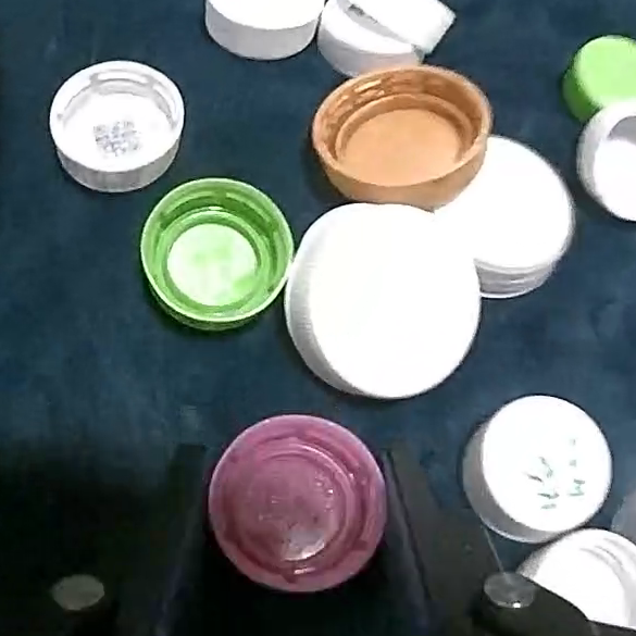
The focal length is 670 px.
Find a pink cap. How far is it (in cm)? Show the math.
Location: (297, 515)
Endpoints: (297, 414), (297, 594)
Size in the image = 594 - 414 = 180 px
Physical size ≈ 3.1 cm
Depth = focal length · physical size / size in the image = 670 · 3.1 / 180 = 11.5 cm
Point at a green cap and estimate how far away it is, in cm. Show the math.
Location: (215, 251)
Endpoints: (189, 327), (237, 180)
Size in the image = √((237 - 189)² + (327 - 180)²) = 155 px
Physical size ≈ 3.2 cm
Depth = focal length · physical size / size in the image = 670 · 3.2 / 155 = 13.8 cm
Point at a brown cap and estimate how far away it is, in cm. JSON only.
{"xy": [400, 135], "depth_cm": 14.8}
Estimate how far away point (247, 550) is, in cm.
10.6
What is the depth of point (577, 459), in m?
0.123
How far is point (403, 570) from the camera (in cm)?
8.9
